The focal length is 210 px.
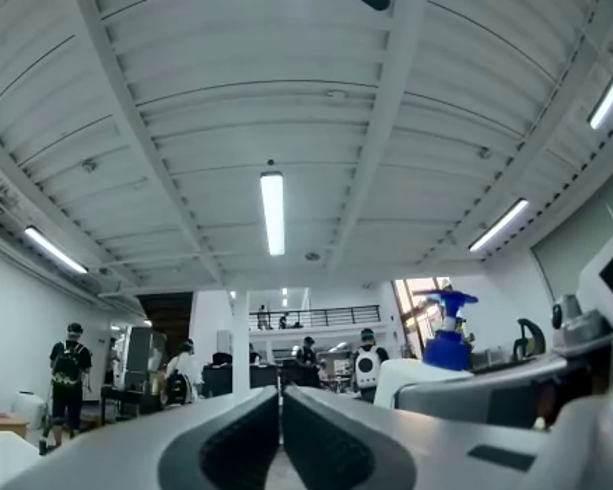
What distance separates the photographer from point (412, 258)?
12.438ft

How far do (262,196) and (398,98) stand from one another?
130.6cm

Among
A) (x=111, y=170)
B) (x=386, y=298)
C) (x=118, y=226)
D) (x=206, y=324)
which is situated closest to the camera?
(x=111, y=170)

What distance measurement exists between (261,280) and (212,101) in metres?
2.765

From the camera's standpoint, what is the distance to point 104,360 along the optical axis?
9.811 feet

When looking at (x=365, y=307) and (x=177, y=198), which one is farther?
(x=365, y=307)

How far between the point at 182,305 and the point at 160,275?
0.814m

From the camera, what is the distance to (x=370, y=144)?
5.815 feet

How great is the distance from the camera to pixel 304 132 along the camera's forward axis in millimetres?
1723

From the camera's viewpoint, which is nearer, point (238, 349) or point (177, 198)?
point (177, 198)

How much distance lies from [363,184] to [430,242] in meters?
2.108

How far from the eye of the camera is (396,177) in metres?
2.226

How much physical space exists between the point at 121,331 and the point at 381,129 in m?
6.034

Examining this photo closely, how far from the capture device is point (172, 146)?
1.584 meters

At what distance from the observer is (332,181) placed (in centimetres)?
220.5

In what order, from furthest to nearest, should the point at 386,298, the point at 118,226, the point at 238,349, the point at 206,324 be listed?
the point at 386,298 → the point at 206,324 → the point at 238,349 → the point at 118,226

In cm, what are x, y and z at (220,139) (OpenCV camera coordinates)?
(-69.8, -91.5, 164.7)

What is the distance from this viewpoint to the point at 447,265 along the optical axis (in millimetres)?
4070

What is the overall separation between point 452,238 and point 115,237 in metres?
5.142

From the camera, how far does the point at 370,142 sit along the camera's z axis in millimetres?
1759

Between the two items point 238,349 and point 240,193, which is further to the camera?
point 238,349

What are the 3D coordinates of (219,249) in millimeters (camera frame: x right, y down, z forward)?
(-1279, 48, 2942)

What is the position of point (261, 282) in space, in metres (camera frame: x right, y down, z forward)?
(-0.783, 0.632, 3.531)
